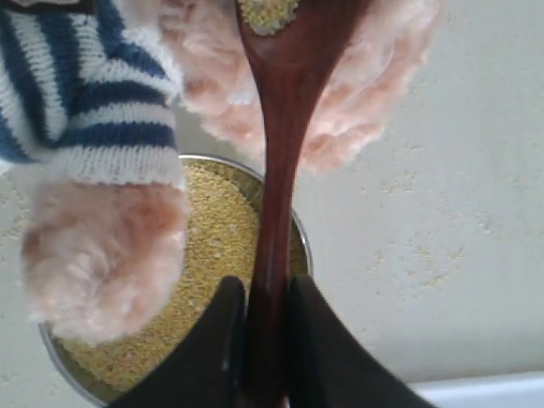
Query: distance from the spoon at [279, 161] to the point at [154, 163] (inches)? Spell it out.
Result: three inches
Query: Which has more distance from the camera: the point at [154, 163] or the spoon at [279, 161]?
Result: the point at [154, 163]
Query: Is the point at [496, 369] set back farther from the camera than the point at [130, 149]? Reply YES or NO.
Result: YES
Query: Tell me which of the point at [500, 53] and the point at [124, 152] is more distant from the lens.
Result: the point at [500, 53]
